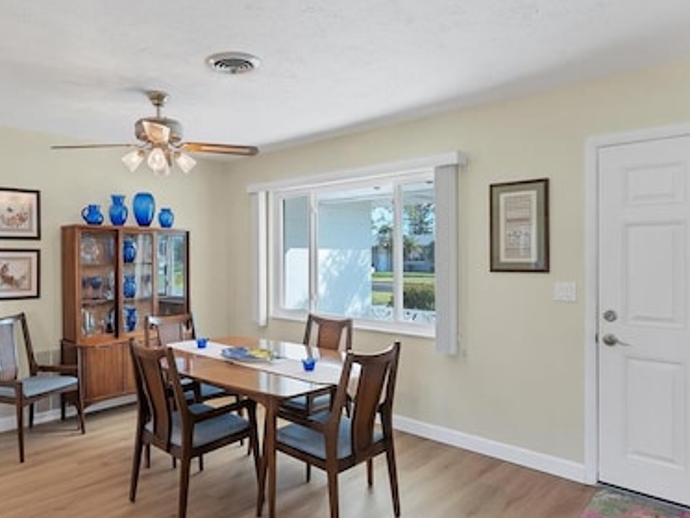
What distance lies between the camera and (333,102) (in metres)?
3.60

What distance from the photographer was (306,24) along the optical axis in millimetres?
2386

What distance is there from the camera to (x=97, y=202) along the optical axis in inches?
178

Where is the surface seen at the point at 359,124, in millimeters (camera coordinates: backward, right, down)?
(-4239, 94, -1045)

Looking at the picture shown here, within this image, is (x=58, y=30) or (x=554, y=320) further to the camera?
(x=554, y=320)

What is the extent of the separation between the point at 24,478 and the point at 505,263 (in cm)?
334

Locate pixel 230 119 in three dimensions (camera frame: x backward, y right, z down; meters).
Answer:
(-3.92, -0.86, -1.04)

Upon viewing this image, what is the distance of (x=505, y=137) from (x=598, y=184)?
655mm

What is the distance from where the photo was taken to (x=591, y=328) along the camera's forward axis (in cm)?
339

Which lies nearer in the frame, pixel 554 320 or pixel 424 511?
pixel 424 511

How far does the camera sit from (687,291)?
310 centimetres

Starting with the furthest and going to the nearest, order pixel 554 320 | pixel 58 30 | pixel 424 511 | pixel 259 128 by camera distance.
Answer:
pixel 259 128 → pixel 554 320 → pixel 424 511 → pixel 58 30

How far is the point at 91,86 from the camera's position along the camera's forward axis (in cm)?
304

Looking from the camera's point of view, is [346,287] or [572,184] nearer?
[572,184]

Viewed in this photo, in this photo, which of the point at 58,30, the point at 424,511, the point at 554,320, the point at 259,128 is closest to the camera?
the point at 58,30

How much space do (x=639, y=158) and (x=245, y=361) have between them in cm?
252

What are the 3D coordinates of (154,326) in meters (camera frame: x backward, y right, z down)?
(-3.94, -1.45, 0.51)

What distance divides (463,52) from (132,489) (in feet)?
9.66

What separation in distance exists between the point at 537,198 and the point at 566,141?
0.38m

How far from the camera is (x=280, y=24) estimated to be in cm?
237

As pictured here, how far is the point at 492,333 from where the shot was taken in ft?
12.4

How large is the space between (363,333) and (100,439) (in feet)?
7.16

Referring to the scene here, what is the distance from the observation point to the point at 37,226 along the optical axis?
4.10m
